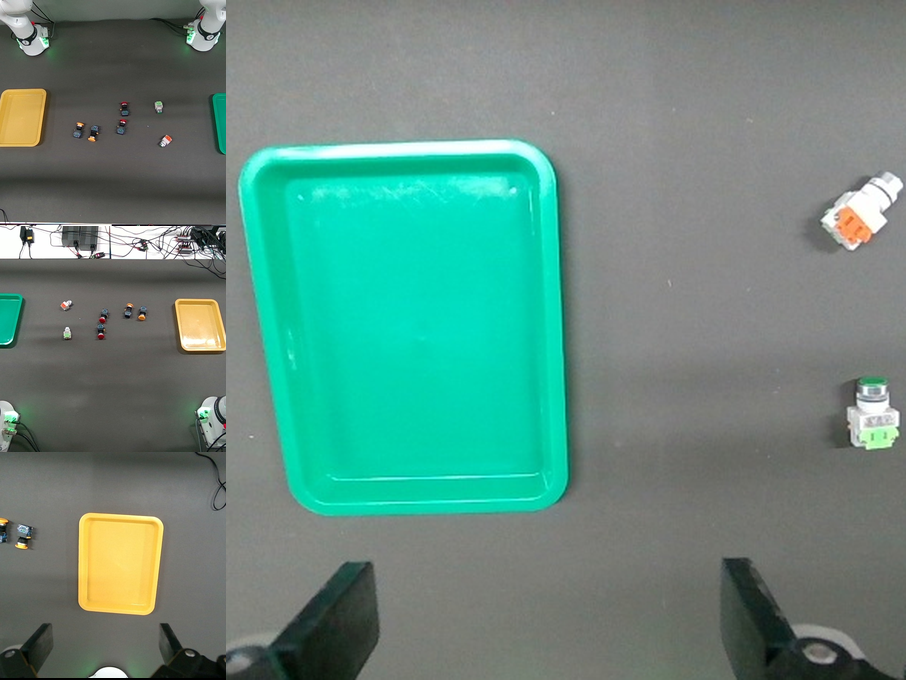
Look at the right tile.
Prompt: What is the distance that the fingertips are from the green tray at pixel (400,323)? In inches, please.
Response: 16.9 inches

